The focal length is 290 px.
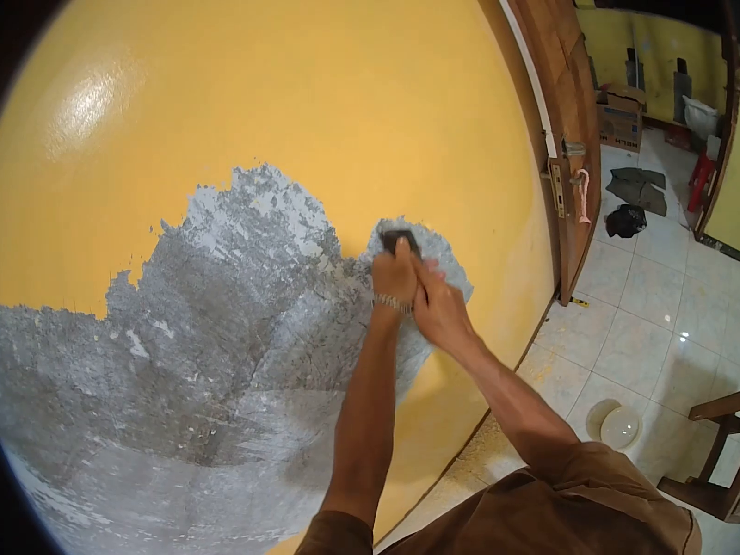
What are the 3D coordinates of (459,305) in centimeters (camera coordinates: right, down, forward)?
(12.1, 3.9, 37.4)

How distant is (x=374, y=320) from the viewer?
0.39m

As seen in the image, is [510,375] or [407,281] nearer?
[510,375]

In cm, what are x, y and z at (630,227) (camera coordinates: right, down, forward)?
(177.9, -36.0, 132.0)

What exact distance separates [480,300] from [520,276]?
25.8 centimetres

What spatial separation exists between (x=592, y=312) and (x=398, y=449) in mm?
1349

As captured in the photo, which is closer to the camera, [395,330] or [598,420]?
[395,330]

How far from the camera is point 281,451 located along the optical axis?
47.0 centimetres

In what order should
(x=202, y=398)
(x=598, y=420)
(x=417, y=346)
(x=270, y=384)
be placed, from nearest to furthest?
1. (x=202, y=398)
2. (x=270, y=384)
3. (x=417, y=346)
4. (x=598, y=420)

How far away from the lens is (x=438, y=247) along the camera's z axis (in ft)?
1.83

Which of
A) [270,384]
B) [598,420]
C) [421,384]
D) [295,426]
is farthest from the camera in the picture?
[598,420]

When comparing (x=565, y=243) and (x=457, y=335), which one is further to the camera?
(x=565, y=243)

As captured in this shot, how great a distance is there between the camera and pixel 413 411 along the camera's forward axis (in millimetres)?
762

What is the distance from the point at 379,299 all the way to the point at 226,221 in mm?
228

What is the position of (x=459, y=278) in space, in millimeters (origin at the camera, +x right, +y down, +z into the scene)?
(208, 2, 638)

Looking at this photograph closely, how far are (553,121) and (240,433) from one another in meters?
0.99

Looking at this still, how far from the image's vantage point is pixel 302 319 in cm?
41.8

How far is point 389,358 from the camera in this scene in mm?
372

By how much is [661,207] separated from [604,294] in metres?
1.04

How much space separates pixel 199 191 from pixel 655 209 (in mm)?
2547

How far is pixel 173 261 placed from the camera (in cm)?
27.5

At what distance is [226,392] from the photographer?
1.204 ft

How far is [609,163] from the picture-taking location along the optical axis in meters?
1.67
